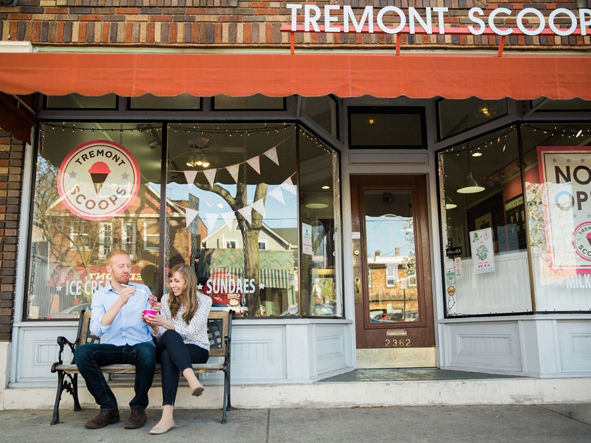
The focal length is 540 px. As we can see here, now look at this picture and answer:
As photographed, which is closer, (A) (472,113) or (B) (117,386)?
(B) (117,386)

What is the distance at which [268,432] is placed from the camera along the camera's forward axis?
4.20 meters

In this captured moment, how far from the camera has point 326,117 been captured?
6606 millimetres

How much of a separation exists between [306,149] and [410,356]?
2874mm

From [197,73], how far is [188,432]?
9.69 feet

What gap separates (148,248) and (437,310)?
3553 millimetres

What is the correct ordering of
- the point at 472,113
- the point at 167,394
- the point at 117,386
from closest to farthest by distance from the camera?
the point at 167,394 → the point at 117,386 → the point at 472,113

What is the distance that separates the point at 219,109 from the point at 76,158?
5.41 feet

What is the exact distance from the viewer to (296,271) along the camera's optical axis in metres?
5.95

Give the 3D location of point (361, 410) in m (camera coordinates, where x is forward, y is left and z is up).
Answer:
(5.02, -0.62, -1.77)

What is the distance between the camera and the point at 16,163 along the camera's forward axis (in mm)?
5596

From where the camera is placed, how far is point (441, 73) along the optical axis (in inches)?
183

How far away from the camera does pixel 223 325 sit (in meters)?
5.07

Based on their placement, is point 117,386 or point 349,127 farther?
point 349,127

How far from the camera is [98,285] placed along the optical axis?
5690mm

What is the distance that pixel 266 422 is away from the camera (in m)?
4.55

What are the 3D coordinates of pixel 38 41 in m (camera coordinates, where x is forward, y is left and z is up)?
(5.62, 2.69, 1.88)

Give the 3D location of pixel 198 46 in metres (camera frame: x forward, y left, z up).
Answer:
(5.65, 1.02, 1.84)

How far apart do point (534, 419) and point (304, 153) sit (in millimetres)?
3491

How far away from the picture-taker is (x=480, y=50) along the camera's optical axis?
5798 mm

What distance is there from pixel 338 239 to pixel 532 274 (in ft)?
7.35

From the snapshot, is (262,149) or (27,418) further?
(262,149)

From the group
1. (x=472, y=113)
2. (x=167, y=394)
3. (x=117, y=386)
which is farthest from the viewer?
(x=472, y=113)
